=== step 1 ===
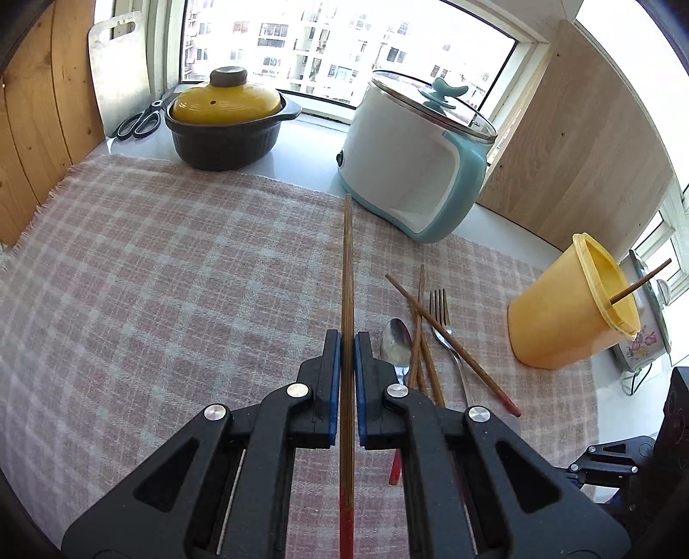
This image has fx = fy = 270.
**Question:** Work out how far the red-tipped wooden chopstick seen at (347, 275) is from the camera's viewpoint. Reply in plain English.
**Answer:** Estimated at 14.9 centimetres.

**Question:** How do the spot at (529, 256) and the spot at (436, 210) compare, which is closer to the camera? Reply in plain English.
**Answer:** Pretty sure it's the spot at (436, 210).

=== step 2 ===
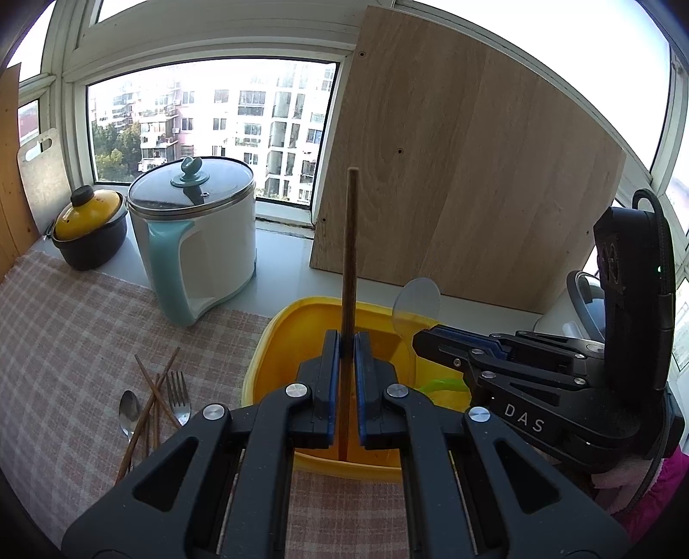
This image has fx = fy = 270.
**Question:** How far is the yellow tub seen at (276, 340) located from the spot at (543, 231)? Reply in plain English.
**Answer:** approx 45.5 centimetres

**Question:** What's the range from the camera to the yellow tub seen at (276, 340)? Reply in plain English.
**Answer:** 16.3 centimetres.

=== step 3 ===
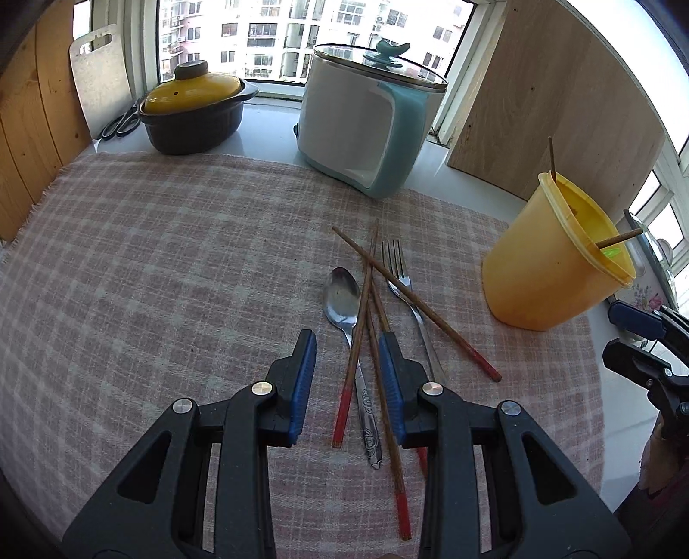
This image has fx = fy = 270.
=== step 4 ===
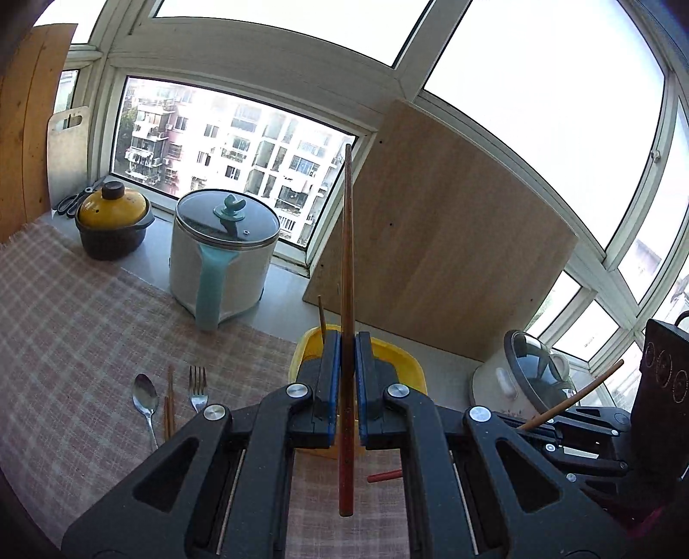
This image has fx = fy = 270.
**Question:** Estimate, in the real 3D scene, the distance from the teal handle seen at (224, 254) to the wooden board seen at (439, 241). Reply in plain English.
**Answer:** Estimated: 37.0 centimetres.

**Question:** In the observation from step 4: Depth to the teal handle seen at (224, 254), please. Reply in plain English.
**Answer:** 30.4 centimetres, roughly.

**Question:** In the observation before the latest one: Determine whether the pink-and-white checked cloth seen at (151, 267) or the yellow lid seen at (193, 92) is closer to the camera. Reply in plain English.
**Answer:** I'd say the pink-and-white checked cloth.

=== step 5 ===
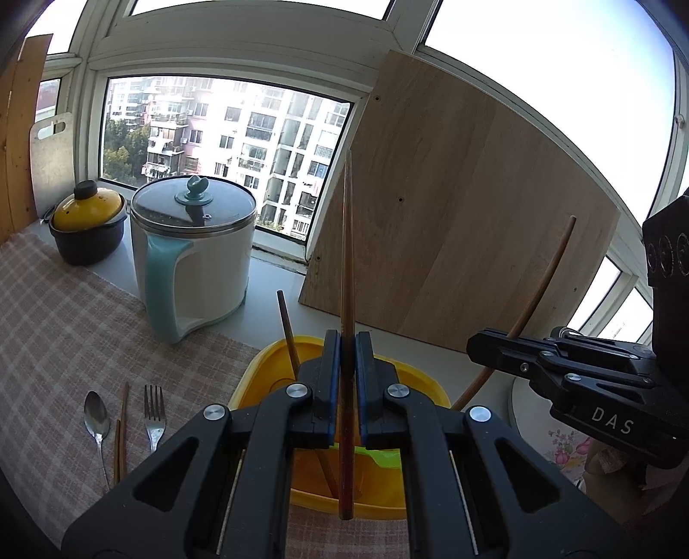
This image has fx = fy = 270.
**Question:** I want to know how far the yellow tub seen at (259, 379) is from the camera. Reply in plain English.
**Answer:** Close to 15.8 centimetres.

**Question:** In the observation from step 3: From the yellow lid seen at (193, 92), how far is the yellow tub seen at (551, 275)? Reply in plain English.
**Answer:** approx 43.4 centimetres

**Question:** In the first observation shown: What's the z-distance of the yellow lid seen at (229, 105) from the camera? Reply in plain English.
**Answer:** It's roughly 23.5 centimetres from the lens.

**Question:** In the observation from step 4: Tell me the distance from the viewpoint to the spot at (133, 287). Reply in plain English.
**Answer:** It's about 33.8 centimetres away.

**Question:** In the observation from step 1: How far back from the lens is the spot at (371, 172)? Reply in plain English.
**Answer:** 28.1 centimetres.

